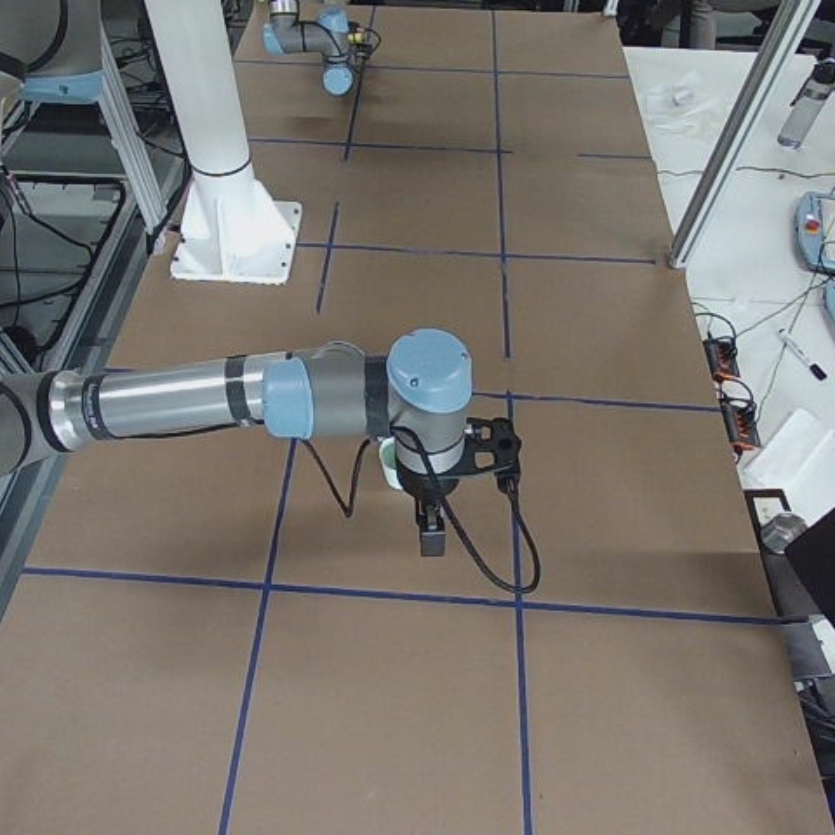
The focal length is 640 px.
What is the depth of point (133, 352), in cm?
129.8
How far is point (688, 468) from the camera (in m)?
1.147
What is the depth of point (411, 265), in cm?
144.8
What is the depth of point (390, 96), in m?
1.858
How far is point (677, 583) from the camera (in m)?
1.026
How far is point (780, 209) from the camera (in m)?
1.720
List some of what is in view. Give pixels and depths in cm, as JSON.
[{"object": "aluminium frame post", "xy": [785, 32], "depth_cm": 102.2}, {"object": "silver metal cup", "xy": [778, 531], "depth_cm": 108.3}, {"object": "clear plastic bag", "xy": [681, 108], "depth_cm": 194.8}, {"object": "grey water bottle", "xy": [802, 115], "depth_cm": 180.0}]
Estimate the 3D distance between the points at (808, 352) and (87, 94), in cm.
148.0
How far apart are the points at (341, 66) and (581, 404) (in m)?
1.138
